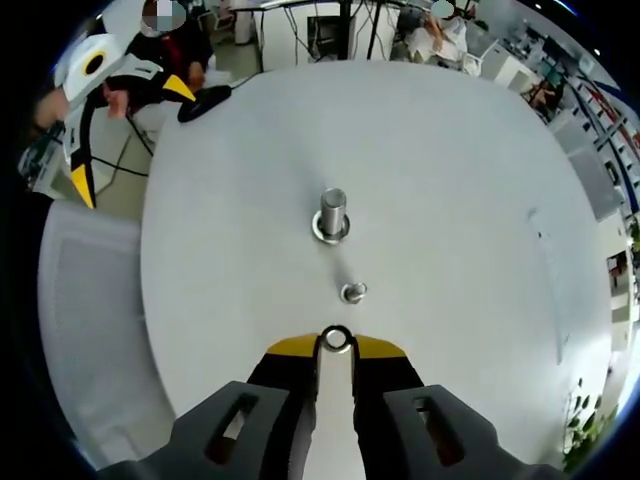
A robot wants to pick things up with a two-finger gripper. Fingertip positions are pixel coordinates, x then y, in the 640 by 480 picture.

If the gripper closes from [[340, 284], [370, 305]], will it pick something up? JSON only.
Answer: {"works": true}

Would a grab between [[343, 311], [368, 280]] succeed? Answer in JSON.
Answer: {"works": false, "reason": "slips"}

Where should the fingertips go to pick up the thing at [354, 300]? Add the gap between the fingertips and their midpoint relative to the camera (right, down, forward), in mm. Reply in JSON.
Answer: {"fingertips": [[340, 284], [371, 303]], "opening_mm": 34, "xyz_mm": [26, 46, 192]}

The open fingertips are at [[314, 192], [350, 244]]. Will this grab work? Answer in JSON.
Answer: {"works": true}

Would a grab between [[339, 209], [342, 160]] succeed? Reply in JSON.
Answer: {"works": false, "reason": "finger_hits_object"}

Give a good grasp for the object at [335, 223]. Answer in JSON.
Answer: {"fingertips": [[309, 215], [355, 219]]}

